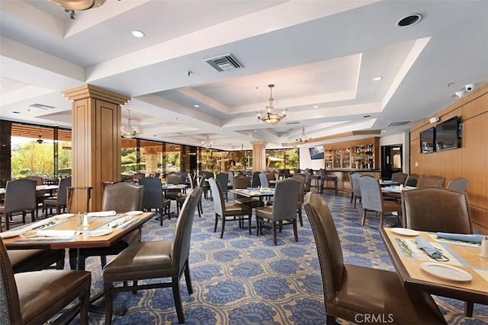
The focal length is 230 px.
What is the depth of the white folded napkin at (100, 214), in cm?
241.4
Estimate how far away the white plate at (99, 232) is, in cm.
177.6
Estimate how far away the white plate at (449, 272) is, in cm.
108.7
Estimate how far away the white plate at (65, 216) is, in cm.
236.3
